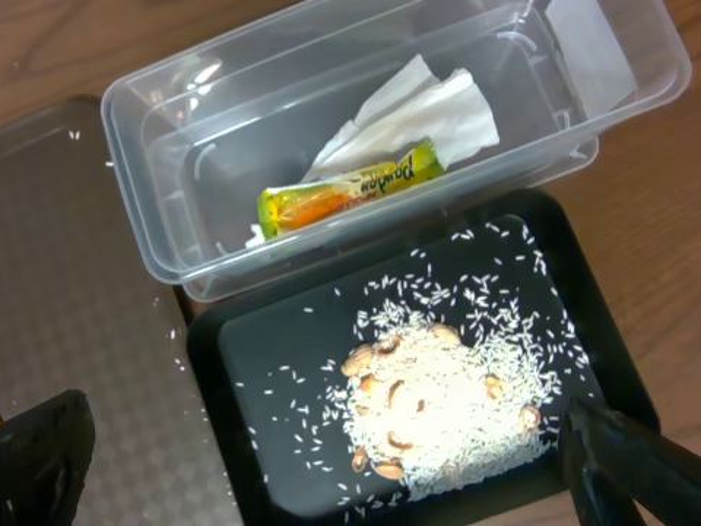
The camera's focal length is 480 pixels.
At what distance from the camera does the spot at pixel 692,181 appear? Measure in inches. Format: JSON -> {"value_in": 14.0}
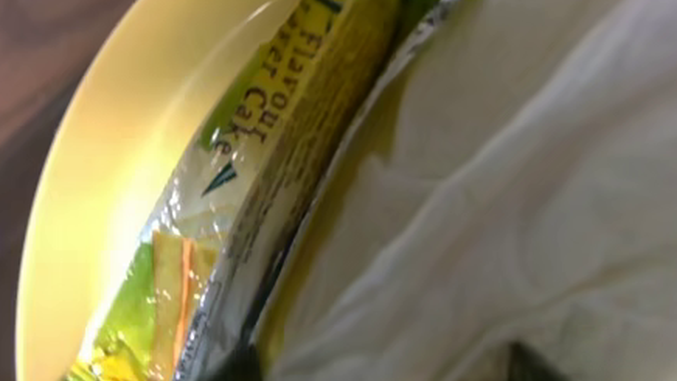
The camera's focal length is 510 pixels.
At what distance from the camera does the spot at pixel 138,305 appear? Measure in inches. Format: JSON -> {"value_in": 4.5}
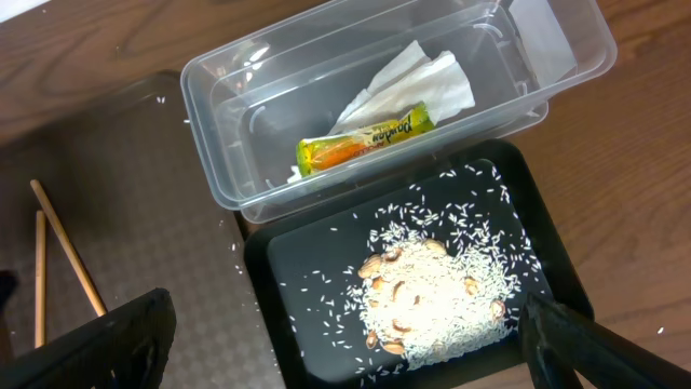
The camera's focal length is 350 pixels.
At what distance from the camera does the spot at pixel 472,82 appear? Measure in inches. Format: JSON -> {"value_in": 14.1}
